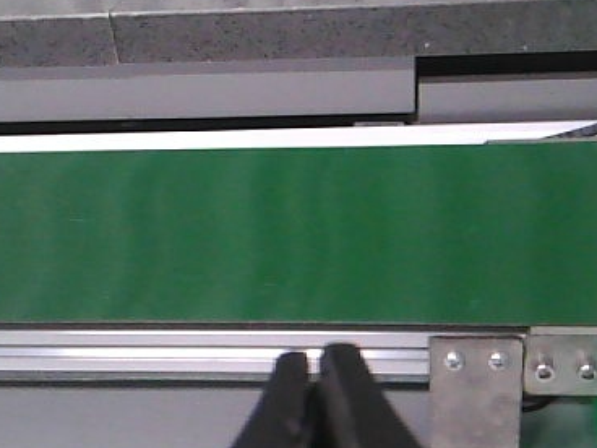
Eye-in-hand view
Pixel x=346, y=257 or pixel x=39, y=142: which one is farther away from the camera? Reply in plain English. Comparing pixel x=39, y=142 and pixel x=346, y=257, the more distant object is pixel x=39, y=142.
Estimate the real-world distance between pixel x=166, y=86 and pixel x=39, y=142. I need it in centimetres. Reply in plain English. The straight-line distance between pixel x=166, y=86 and pixel x=39, y=142 is 11.0 cm.
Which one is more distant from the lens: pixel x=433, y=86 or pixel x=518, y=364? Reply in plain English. Of pixel x=433, y=86 and pixel x=518, y=364, the camera is farther from pixel x=433, y=86.
